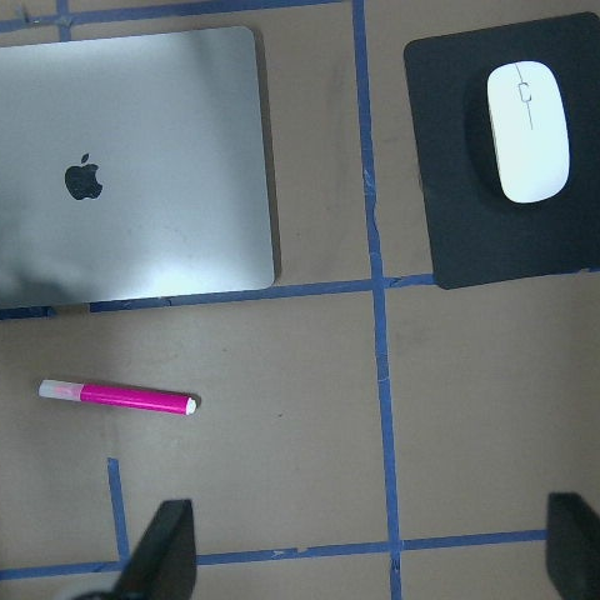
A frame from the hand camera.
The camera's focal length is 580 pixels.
what sideways move puts the gripper in line with the mouse @ 525,100? Measure in mm.

148 millimetres to the right.

State the lateral offset of the pen @ 78,393 with respect to the gripper tips. Measure in mm.

228 millimetres to the left.

How much more forward travel do the fingers need to be level with the mouse @ 525,100? Measure in mm.

319 millimetres.

How far should the end effector advance along its axis to be level with the pen @ 78,393? Measure in mm.

343 millimetres.

